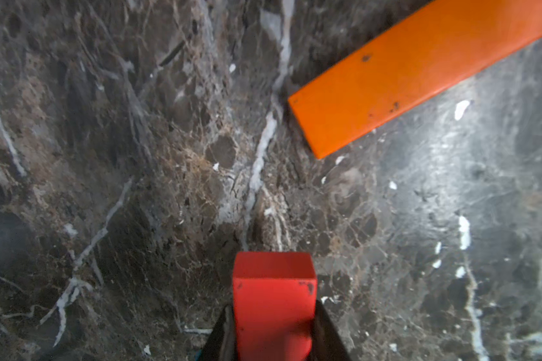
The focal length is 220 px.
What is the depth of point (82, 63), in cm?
11.2
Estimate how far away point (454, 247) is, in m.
0.114
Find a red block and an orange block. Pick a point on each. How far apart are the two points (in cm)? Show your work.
Red block: pixel (273, 301), depth ~ 7.7 cm
Orange block: pixel (417, 77), depth ~ 8.3 cm
Gap across the image ~ 9.4 cm
Depth gap = 8.3 - 7.7 = 0.6 cm
Straight-line distance = sqrt(gap across the image**2 + depth gap**2) = sqrt(9.4**2 + 0.6**2) = 9.4 cm
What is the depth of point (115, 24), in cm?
10.4
